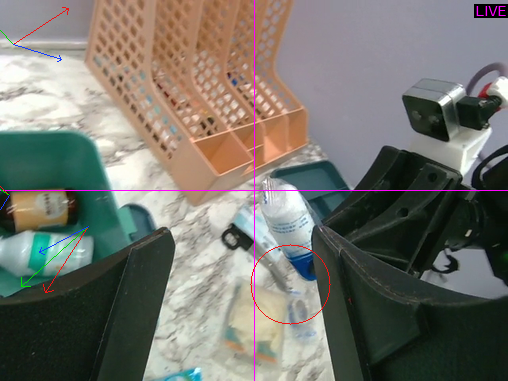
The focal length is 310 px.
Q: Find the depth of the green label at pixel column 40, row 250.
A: around 30.3 centimeters
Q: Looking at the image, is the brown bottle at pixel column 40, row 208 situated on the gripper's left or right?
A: left
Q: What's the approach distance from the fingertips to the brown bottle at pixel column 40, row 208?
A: around 11.7 centimeters
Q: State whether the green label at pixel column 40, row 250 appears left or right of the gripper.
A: left
